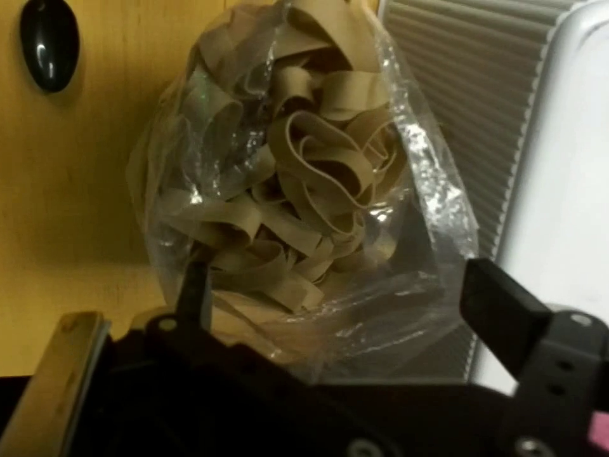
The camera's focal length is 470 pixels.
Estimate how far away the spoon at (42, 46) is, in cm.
27.6
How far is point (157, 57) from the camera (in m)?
0.30
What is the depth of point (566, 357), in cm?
9.3
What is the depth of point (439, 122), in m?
0.25
